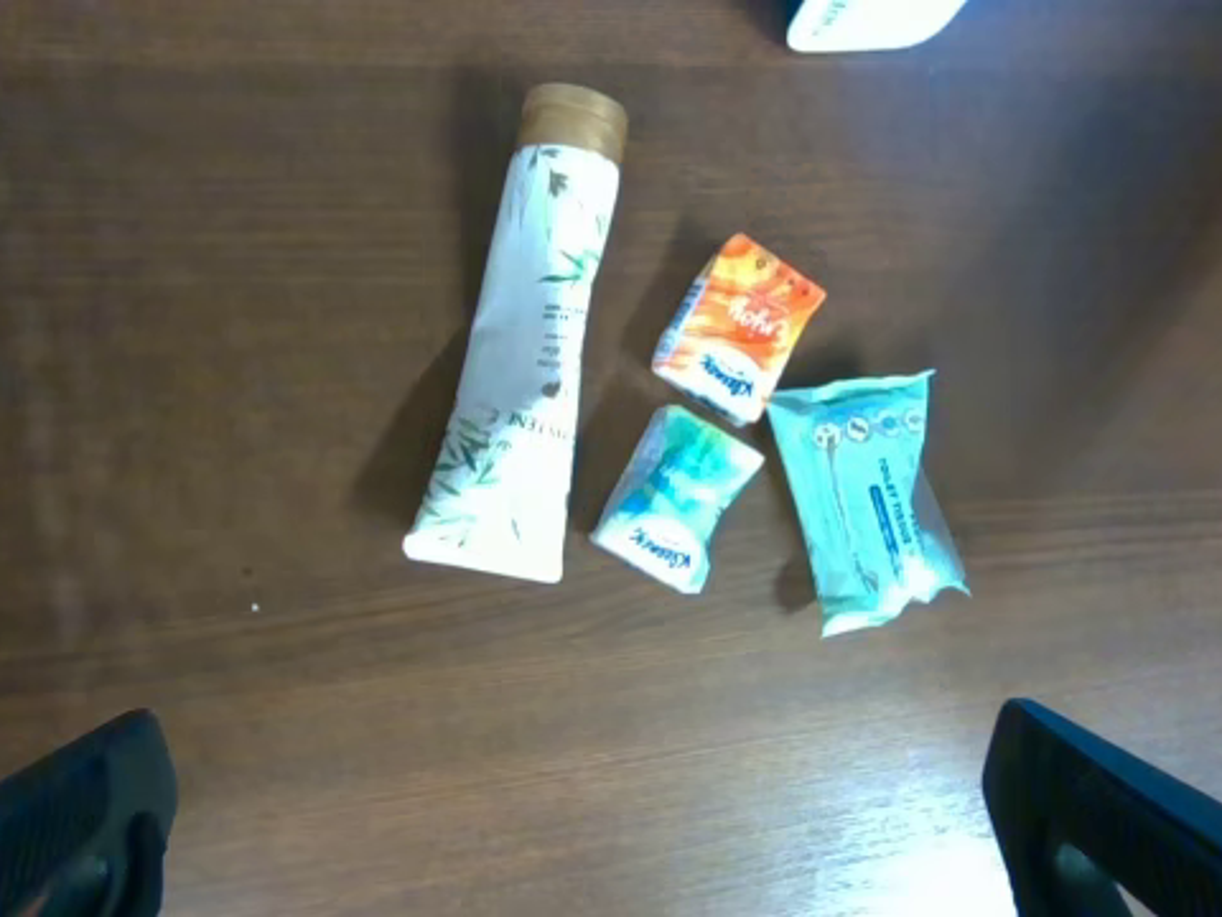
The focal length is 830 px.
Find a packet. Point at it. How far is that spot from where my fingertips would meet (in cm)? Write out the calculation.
Where the fingertips would meet: pixel (577, 753), depth ≈ 9.5 cm
Packet: pixel (693, 467), depth ≈ 36.6 cm
Forward = object depth - fingertip depth = 36.6 - 9.5 = 27.1 cm
Right of the fingertips ≈ 4.9 cm
Down from the fingertips ≈ -3.1 cm
Total distance = sqrt(forward^2 + right^2 + down^2) = sqrt(27.1^2 + 4.9^2 + (-3.1)^2) = 27.7 cm
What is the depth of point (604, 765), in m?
0.387
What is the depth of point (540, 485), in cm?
35.4
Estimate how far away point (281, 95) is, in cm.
37.1
